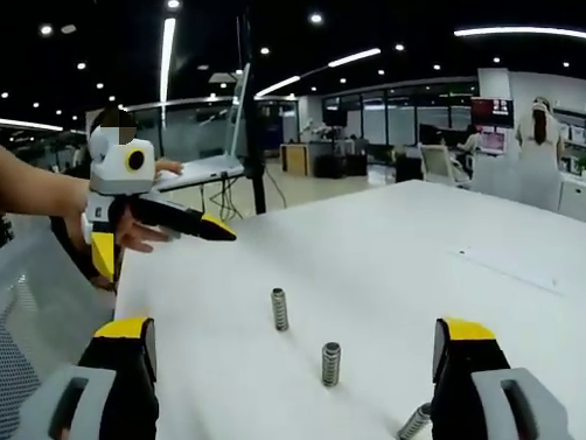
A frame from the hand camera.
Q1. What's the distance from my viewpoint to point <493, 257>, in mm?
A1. About 369 mm

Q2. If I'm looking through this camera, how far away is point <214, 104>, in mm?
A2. About 5245 mm

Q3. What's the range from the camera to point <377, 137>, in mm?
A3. About 5752 mm

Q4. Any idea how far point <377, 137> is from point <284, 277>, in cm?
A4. About 617.1 cm

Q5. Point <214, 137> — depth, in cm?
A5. About 536.9 cm

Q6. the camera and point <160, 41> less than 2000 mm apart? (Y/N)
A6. N

